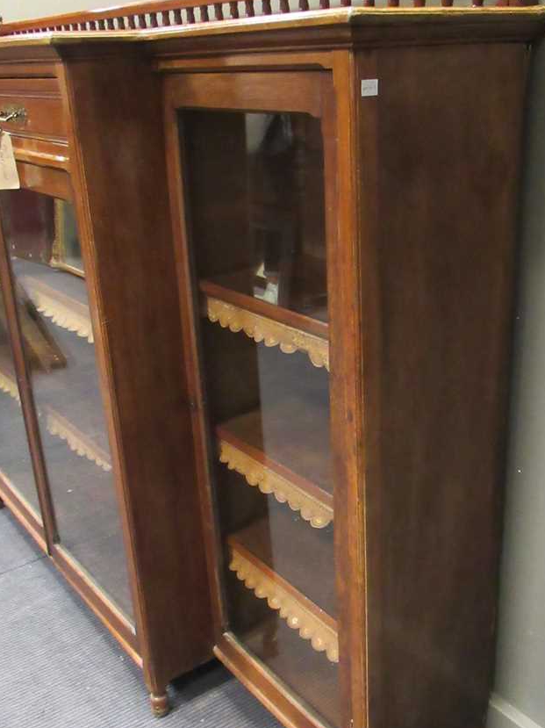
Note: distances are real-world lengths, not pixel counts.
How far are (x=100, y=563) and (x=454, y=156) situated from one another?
1.12m

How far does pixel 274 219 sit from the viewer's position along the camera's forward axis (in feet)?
4.09

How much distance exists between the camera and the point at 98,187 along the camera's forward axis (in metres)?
1.20

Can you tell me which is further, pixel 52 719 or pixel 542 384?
pixel 52 719

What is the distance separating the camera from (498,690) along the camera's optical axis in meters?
1.33

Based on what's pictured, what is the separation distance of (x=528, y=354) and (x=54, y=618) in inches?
49.2

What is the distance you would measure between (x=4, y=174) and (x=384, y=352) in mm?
782

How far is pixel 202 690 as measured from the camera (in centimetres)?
160

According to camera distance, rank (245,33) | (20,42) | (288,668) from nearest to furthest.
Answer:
(245,33) < (20,42) < (288,668)

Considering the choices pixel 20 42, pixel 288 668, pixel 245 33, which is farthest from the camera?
pixel 288 668

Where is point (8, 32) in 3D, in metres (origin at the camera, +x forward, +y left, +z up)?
(2.18, 0.67, 0.85)

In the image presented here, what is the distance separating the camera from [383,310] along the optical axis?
95 centimetres

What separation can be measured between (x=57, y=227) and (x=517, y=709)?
3.66 ft

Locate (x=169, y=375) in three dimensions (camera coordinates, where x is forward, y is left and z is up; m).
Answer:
(1.36, 0.17, -0.02)

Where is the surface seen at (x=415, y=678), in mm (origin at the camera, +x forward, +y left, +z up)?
(1174, -209, -460)

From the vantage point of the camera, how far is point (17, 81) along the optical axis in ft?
4.25

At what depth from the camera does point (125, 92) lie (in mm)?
1185

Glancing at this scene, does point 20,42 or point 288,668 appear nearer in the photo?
point 20,42

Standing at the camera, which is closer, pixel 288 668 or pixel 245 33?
pixel 245 33

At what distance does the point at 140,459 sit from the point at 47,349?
0.43 m

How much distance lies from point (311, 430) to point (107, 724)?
0.72m

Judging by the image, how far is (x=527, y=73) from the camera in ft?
3.27

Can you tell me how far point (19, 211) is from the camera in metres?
1.57
